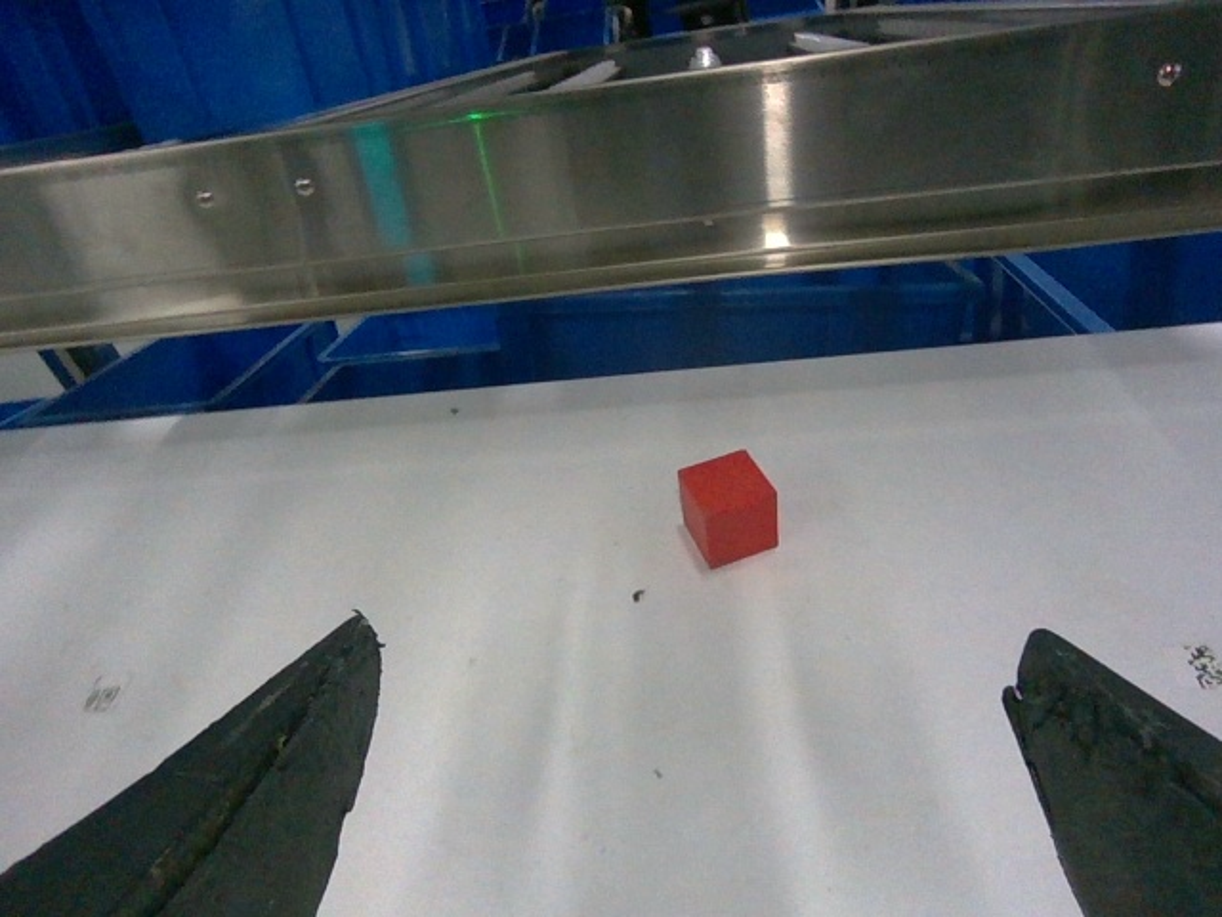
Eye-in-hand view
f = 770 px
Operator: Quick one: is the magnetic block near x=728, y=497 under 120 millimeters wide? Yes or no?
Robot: yes
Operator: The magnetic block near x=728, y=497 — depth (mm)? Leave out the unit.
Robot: 340
